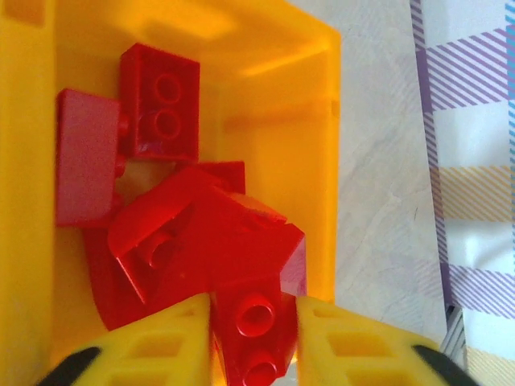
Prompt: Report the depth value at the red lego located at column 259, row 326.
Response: 8.1 centimeters

